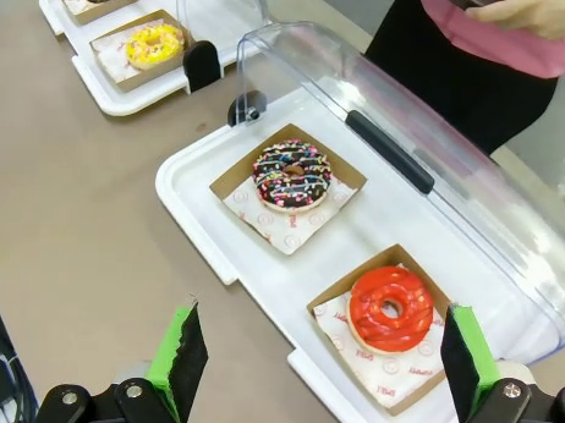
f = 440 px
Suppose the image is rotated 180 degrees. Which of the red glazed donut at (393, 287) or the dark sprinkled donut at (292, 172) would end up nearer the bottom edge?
the dark sprinkled donut
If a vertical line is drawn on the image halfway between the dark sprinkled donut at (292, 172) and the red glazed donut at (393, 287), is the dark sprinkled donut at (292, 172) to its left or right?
left
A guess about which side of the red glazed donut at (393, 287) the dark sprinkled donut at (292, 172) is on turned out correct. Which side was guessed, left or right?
left
